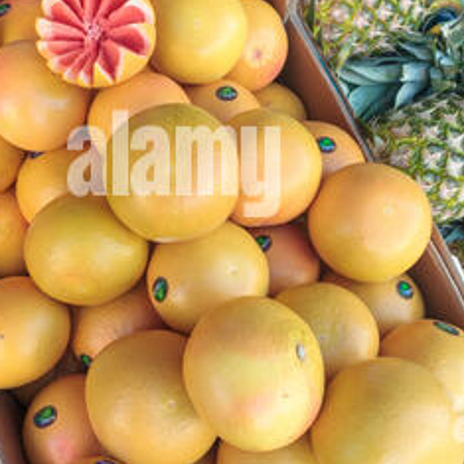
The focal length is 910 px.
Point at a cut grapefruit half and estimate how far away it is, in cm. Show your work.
Position in the image: (95, 30)
Edges: (38, 32), (154, 28)
Apparent size = √((154 − 38)² + (32 − 28)²) = 116 px
Actual size ≈ 9.3 cm
Distance from the camera = focal length × actual size / apparent size = 910 × 9.3 / 116 = 73.0 cm
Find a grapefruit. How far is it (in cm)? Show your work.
Position in the image: (255, 374)
Edges: (228, 303), (281, 447)
Apparent size = √((281 − 228)² + (447 − 303)²) = 153 px
Actual size ≈ 10.6 cm
Distance from the camera = focal length × actual size / apparent size = 910 × 10.6 / 153 = 63.0 cm
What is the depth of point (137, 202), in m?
0.668
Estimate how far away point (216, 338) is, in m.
0.634
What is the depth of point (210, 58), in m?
0.760
